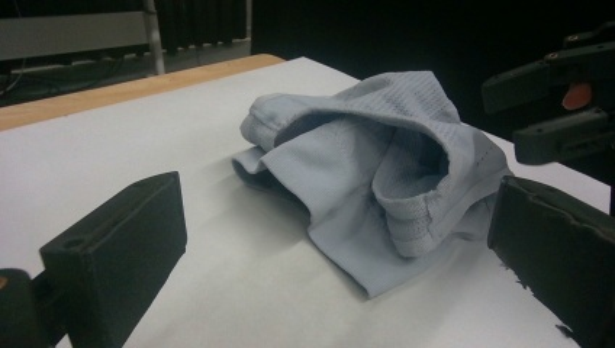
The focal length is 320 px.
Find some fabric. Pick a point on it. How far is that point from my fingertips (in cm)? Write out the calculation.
Where the fingertips would meet: pixel (336, 193), depth ≈ 11.2 cm
Fabric: pixel (370, 152), depth ≈ 24.5 cm
Ahead = object depth − fingertip depth = 24.5 − 11.2 = 13.3 cm
Right of the fingertips ≈ 3.9 cm
Down from the fingertips ≈ -2.3 cm
Total distance = √(ahead² + right² + down²) = √(13.3² + 3.9² + (-2.3)²) = 14.0 cm
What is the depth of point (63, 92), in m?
1.56
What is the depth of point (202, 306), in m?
0.20
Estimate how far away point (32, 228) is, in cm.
22.4
